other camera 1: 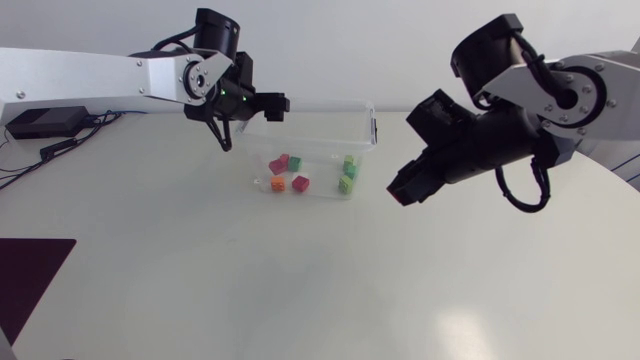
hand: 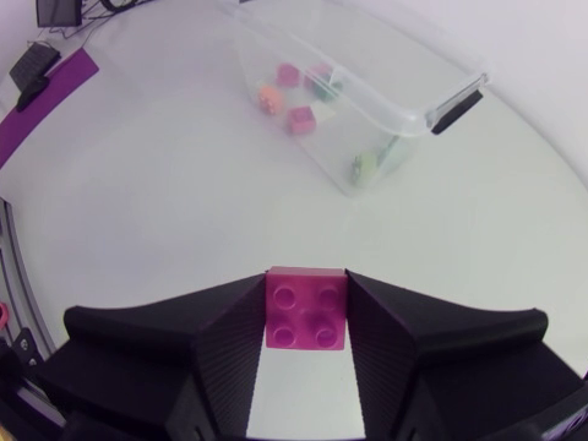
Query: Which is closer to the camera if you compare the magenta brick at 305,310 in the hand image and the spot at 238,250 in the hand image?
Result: the magenta brick at 305,310 in the hand image
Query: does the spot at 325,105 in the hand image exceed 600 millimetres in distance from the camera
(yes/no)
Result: no
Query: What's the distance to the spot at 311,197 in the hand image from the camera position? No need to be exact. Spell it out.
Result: three hundred thirty-five millimetres
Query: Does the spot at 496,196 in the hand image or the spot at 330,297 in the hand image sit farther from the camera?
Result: the spot at 496,196 in the hand image
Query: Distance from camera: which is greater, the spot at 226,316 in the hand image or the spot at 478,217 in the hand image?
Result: the spot at 478,217 in the hand image
